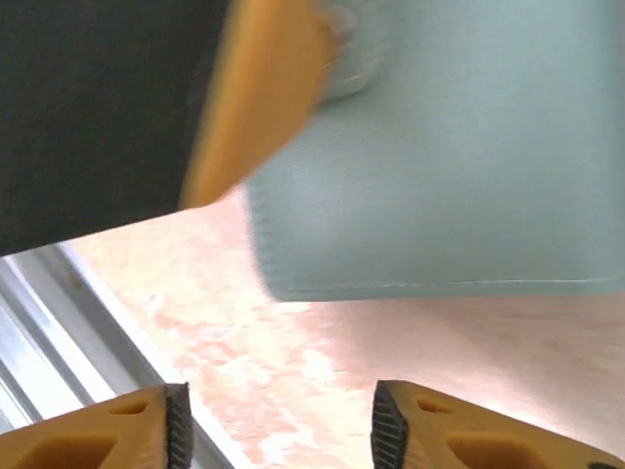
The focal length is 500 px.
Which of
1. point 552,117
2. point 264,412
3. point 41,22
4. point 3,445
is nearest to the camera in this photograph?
point 41,22

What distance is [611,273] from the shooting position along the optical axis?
10.1 cm

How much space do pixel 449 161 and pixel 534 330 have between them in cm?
4.0

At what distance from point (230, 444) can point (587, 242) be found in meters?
0.109

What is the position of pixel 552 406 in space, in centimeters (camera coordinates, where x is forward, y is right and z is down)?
(11.0, 5.1, 3.7)

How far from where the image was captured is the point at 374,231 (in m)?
0.115

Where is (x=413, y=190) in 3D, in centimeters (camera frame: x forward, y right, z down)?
(10.9, 2.2, -1.0)

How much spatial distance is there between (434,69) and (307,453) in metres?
0.103

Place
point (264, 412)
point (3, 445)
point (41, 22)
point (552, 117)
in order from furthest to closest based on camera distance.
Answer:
point (264, 412)
point (552, 117)
point (3, 445)
point (41, 22)

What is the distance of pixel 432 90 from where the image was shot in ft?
0.339

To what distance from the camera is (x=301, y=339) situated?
5.17 inches

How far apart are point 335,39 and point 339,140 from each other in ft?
0.096

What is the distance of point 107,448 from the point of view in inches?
2.77

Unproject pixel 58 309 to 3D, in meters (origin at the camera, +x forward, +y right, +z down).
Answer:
(0.168, -0.088, 0.026)

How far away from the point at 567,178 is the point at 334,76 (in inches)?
1.95

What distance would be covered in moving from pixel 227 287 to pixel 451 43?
0.082 metres

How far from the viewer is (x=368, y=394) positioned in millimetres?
127

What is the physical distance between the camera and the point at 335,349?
128mm

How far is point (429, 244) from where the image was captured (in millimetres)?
111

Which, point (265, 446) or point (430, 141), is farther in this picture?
point (265, 446)

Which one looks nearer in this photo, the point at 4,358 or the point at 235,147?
the point at 235,147

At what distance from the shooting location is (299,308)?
0.426ft

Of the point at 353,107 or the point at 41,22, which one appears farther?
the point at 353,107
